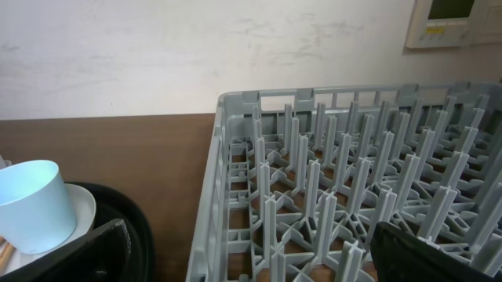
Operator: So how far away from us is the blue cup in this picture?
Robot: 25.2 cm
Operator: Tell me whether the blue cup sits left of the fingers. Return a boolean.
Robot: True
